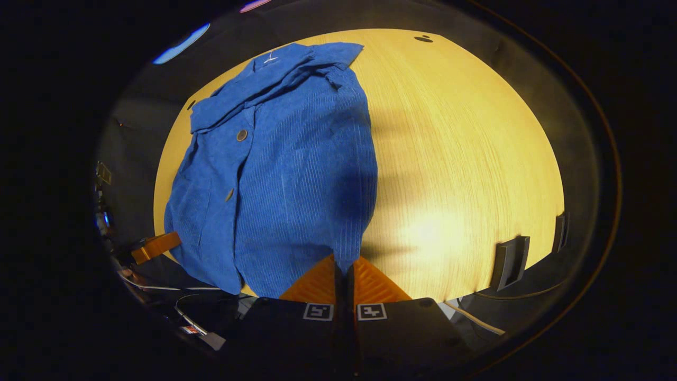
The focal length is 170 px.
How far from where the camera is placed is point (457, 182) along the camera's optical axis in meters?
0.155

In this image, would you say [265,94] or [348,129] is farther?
[265,94]

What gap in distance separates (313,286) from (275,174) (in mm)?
144

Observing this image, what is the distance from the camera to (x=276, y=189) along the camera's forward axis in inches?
7.21

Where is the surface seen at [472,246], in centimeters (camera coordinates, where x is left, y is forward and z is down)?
(-14.6, 13.7, 6.5)

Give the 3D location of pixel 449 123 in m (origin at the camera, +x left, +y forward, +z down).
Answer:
(-0.141, 0.167, -0.105)

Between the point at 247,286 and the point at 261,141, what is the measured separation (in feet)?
0.759

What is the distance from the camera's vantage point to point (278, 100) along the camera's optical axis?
22.7 cm

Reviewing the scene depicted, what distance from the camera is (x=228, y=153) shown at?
0.212 metres

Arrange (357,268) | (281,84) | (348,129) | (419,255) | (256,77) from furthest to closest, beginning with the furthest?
(256,77)
(281,84)
(348,129)
(419,255)
(357,268)

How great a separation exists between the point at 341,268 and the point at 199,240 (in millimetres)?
237

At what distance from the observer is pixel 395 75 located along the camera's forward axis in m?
0.199

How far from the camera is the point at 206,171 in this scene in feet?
0.716

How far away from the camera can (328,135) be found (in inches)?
7.38

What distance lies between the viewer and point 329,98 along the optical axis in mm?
200

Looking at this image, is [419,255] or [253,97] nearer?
[419,255]

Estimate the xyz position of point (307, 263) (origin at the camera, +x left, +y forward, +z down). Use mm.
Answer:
(35, 162, 82)

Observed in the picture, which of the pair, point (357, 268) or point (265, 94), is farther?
point (265, 94)

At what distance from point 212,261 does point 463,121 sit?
0.416 m

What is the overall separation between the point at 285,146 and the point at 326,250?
14.4 centimetres

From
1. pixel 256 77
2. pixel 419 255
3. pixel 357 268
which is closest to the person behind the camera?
pixel 357 268

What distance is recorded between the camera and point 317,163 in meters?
0.181

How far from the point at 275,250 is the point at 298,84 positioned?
0.952ft
